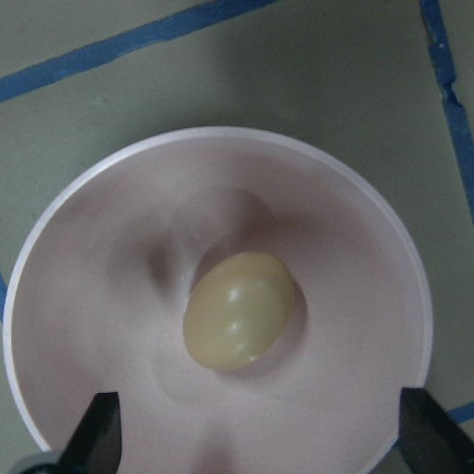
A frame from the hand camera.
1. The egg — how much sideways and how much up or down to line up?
Just 5 millimeters to the left and 25 millimeters up.
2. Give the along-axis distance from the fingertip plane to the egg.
Roughly 31 millimeters ahead of the tips.
